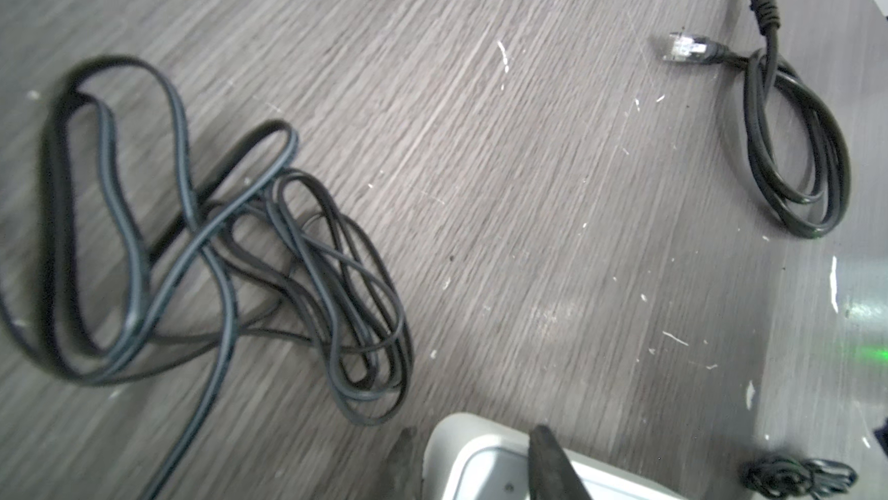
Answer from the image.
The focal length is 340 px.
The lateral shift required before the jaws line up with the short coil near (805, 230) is 19.5 centimetres right.
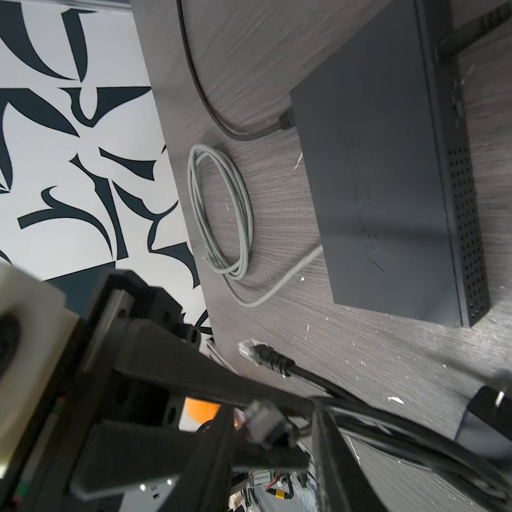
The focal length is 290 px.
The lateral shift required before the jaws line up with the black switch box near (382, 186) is 6.7 centimetres right.
